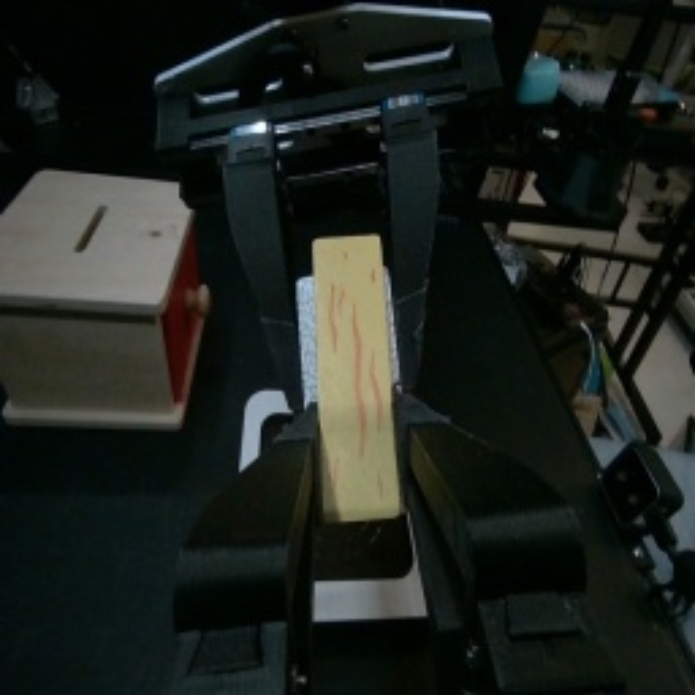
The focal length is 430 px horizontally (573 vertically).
Can you tell if the spot at (x=215, y=283) is more than 20 cm away from the camera? Return JSON.
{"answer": true}
Tell me how far it is between the spot at (x=147, y=302) and the spot at (x=61, y=213). (Unit: cm) Roughly is fine. Return JSON.
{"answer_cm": 12}
Okay, how far behind the spot at (x=61, y=213) does the spot at (x=671, y=327) sit in cm? Roughly is fine. Return JSON.
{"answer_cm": 154}
